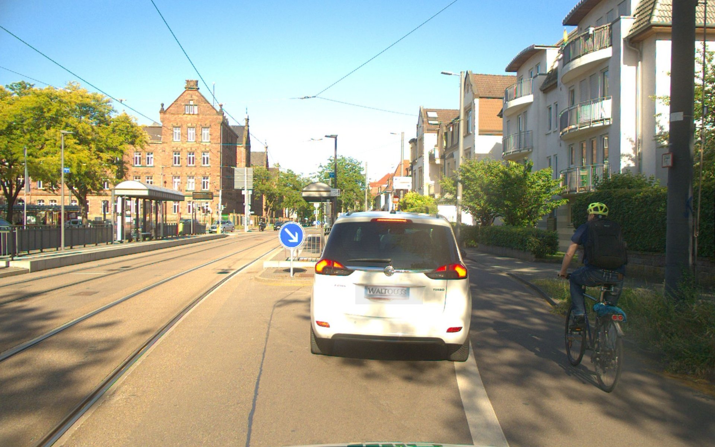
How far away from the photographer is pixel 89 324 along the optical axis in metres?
8.92

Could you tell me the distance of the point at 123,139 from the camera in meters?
56.1

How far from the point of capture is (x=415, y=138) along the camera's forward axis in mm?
75132

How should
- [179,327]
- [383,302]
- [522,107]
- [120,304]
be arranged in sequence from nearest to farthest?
[383,302]
[179,327]
[120,304]
[522,107]

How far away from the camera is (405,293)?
20.6ft

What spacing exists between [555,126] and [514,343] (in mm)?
27793

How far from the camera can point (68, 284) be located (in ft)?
47.3

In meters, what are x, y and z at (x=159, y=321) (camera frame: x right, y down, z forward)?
(-3.08, 1.47, 9.09)

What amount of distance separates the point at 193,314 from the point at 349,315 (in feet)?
14.4

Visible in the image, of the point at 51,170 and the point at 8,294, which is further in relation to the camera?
the point at 51,170

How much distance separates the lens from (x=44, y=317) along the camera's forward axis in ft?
31.4

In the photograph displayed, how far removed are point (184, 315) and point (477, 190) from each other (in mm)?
26028

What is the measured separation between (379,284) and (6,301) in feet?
28.6

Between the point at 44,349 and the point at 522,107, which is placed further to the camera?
the point at 522,107

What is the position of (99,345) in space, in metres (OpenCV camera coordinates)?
(-3.19, 1.45, 7.27)

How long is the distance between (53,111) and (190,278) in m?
43.4

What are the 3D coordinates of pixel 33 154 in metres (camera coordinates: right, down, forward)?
(-28.68, -5.45, 52.31)

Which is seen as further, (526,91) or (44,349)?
(526,91)

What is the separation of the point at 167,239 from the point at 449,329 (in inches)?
1295

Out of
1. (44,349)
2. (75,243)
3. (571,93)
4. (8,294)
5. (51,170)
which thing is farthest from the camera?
(51,170)

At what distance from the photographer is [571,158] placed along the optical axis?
30.3 m

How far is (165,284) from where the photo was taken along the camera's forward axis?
14.3m

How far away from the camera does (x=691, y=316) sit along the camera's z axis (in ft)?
20.5
